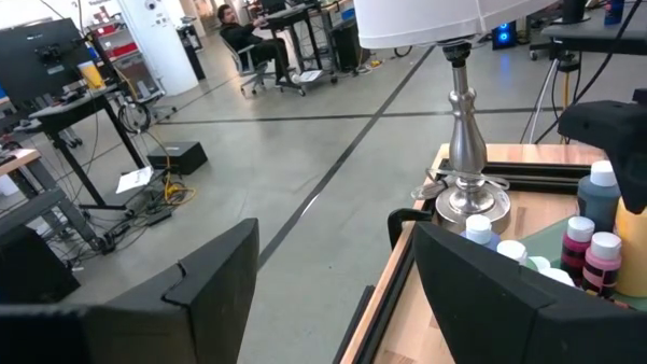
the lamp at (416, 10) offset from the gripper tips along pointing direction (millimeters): 338
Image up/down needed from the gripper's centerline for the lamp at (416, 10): up
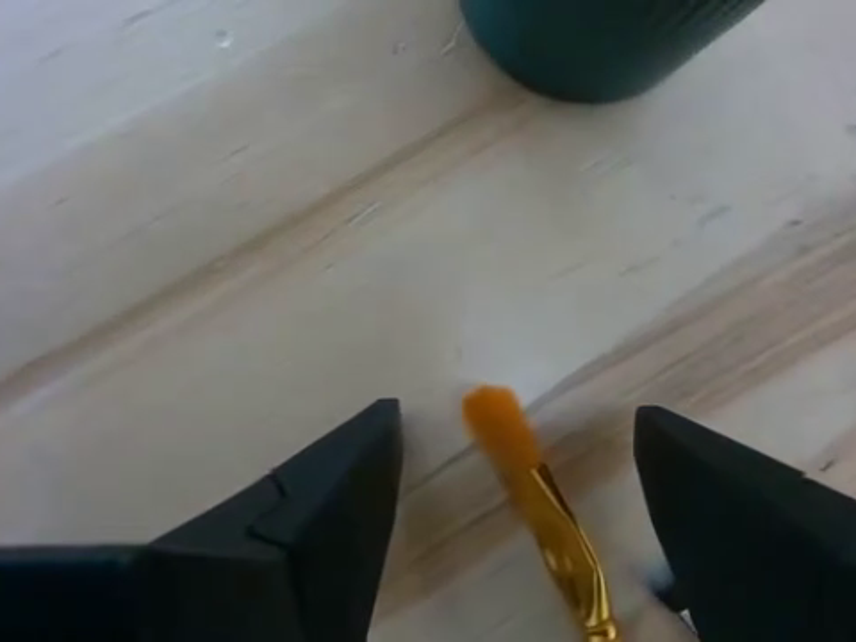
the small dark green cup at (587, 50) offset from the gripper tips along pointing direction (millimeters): 8
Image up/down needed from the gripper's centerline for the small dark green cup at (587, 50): up
